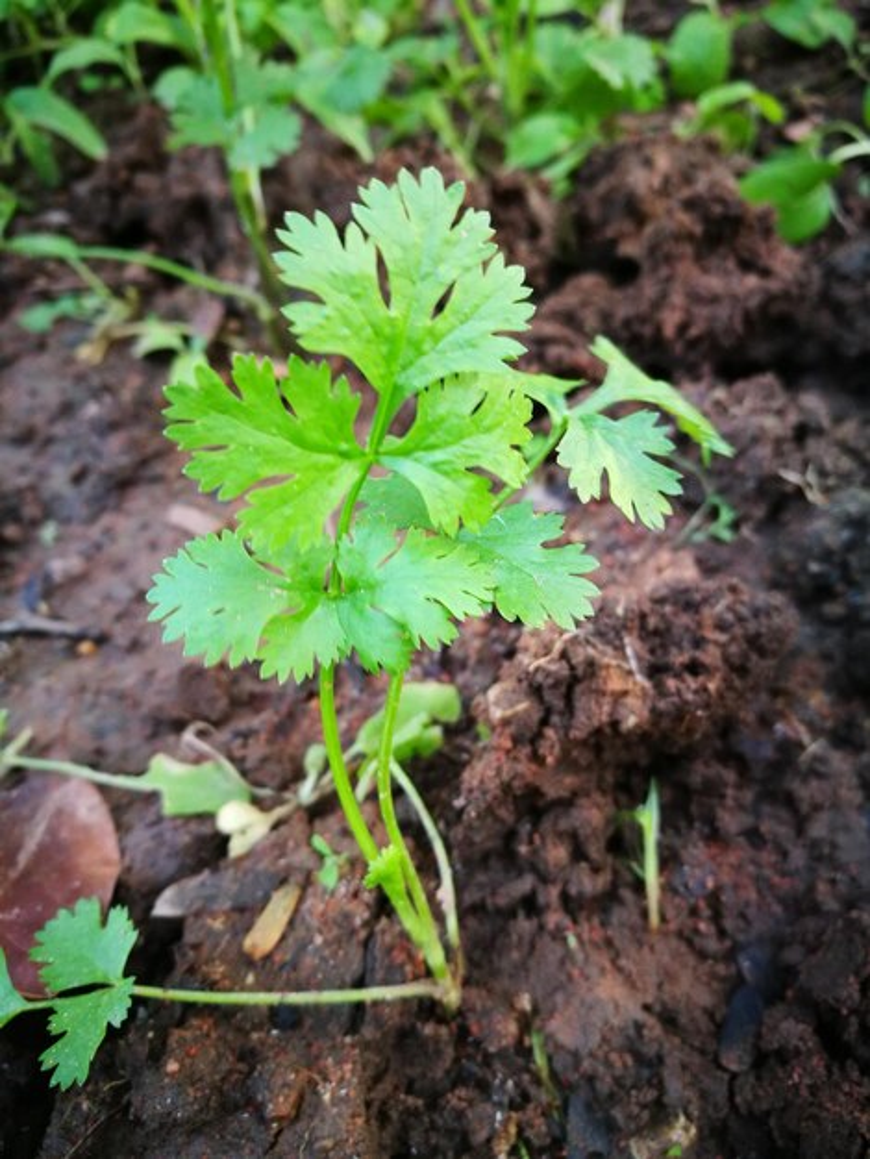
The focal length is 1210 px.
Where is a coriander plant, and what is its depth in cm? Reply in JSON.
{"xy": [400, 480], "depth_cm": 14.1}
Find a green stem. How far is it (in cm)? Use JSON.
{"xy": [397, 835], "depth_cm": 14.4}
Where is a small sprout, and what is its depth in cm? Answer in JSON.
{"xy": [648, 850], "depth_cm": 16.8}
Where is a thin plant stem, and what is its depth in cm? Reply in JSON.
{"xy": [293, 995], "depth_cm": 15.1}
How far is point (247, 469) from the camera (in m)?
0.130
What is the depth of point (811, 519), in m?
0.202
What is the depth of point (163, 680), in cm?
20.3
